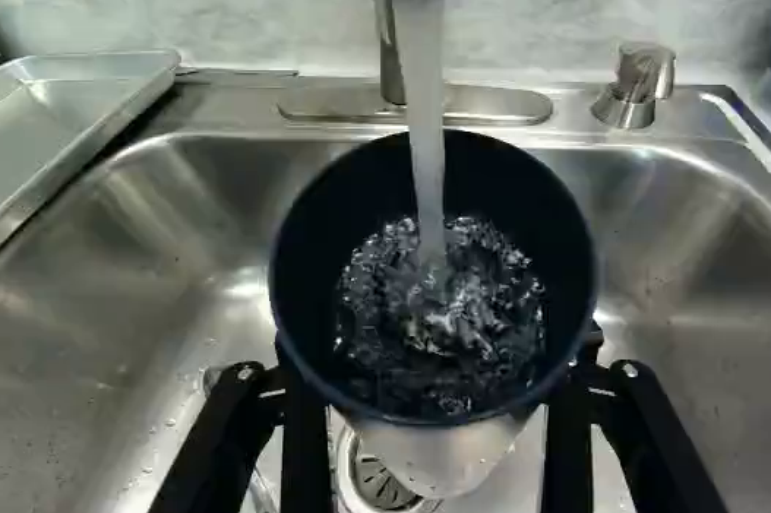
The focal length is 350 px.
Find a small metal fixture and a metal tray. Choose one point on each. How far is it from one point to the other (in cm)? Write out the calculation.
Small metal fixture: at (644, 82), depth ≈ 28.0 cm
Metal tray: at (38, 116), depth ≈ 36.2 cm
Gap in the image plane ≈ 59.2 cm
Depth gap = 36.2 − 28.0 = 8.2 cm
Total distance = √(gap in the image plane² + depth gap²) = √(59.2² + 8.2²) = 59.8 cm
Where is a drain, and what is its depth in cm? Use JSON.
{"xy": [373, 496], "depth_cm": 30.3}
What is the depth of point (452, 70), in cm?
38.5
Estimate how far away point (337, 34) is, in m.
0.371
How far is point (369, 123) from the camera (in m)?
0.316
